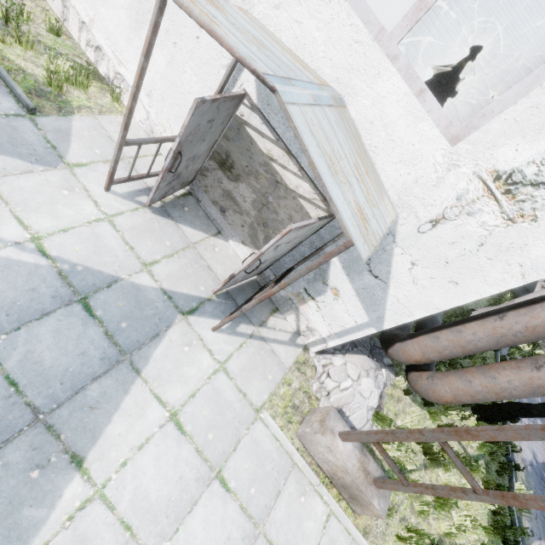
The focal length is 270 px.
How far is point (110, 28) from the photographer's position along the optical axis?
196 inches

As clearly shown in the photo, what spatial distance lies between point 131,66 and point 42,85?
152cm

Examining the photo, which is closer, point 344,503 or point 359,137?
point 359,137

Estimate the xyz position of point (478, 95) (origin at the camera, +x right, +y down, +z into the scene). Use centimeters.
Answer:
(1187, -1020, 1573)

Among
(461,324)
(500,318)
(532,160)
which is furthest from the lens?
(461,324)

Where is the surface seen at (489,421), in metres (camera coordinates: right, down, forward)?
(6.95, 4.79, 8.73)

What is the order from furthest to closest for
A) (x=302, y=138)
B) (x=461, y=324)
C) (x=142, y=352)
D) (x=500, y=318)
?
(x=461, y=324) > (x=500, y=318) > (x=142, y=352) > (x=302, y=138)

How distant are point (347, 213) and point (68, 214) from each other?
4.00 meters

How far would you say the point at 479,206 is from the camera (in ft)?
10.5

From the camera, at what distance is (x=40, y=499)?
2.70m

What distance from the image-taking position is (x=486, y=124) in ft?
9.41

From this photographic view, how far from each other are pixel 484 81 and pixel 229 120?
60.9 feet

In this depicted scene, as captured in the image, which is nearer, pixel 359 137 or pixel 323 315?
pixel 359 137

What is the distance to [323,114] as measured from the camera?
2.83 m

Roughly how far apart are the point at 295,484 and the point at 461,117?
20829mm

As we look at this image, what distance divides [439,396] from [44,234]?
6.99 metres

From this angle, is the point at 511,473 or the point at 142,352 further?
the point at 511,473

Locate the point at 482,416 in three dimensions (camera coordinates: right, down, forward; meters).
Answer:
(6.76, 4.65, 8.77)

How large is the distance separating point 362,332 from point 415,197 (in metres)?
2.45

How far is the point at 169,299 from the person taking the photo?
173 inches

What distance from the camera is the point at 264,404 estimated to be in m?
4.61

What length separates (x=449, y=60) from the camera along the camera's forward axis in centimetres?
1573

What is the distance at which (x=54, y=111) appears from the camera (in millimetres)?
4586
